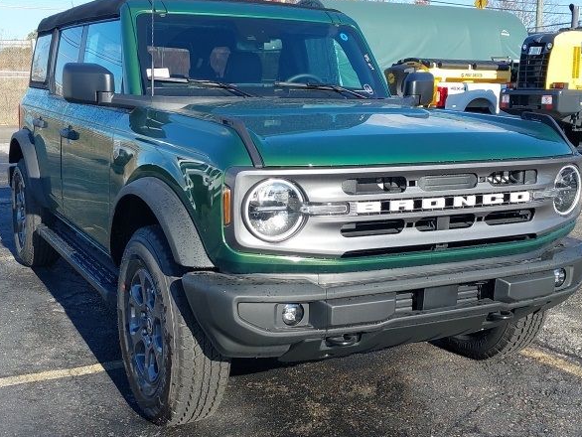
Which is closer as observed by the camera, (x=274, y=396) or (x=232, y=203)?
(x=232, y=203)

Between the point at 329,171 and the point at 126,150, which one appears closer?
the point at 329,171

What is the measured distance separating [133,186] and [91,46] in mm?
1732

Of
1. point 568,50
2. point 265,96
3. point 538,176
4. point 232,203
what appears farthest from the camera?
point 568,50

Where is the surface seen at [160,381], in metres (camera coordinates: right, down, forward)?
(-0.58, 0.72, 3.39)

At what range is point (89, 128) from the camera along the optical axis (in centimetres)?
443

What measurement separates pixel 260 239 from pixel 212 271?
0.30 meters

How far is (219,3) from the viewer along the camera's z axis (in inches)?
182

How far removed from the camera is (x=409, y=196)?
3054mm

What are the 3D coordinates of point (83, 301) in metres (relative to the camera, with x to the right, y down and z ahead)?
(-1.49, 0.60, 5.51)

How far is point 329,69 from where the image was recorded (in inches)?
187

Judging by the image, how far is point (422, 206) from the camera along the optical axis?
3.10 m

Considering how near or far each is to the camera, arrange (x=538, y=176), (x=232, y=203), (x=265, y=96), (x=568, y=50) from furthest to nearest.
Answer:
1. (x=568, y=50)
2. (x=265, y=96)
3. (x=538, y=176)
4. (x=232, y=203)

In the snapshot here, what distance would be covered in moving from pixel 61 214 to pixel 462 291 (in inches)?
118

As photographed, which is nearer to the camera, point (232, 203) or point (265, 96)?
point (232, 203)

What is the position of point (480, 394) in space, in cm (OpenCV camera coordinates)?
(96, 89, 388)

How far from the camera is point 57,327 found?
4.95m

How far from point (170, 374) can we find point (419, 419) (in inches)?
47.2

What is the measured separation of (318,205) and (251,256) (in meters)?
0.32

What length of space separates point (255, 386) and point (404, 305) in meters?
1.20

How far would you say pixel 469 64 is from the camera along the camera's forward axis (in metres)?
16.2

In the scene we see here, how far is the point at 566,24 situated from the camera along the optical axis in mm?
19802

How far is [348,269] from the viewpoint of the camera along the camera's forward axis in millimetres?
2999
